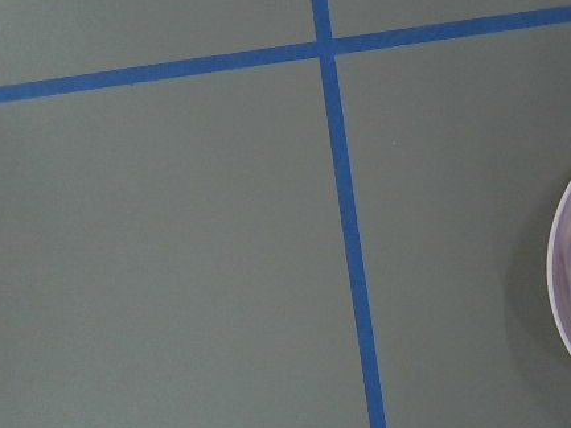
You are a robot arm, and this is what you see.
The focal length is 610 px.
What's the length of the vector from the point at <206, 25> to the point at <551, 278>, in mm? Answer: 261 mm
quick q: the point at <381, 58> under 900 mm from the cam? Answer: yep
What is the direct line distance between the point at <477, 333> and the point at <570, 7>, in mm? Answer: 211 mm
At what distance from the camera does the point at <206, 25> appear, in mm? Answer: 394 mm
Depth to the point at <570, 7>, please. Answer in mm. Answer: 368 mm
